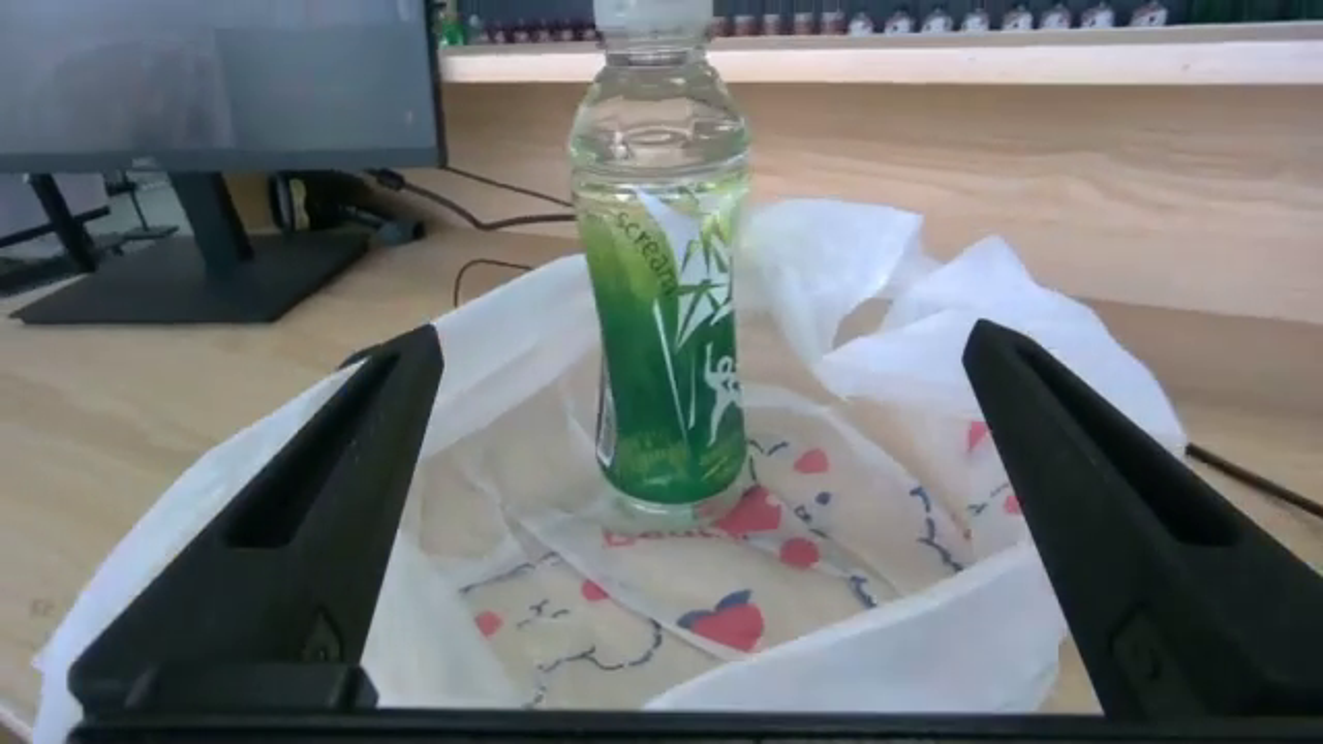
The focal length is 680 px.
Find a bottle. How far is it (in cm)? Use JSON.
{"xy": [658, 135], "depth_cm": 21.1}
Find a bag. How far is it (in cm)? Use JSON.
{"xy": [604, 610], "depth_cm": 25.8}
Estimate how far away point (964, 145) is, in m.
0.46
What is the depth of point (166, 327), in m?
0.52
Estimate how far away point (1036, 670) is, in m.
0.20
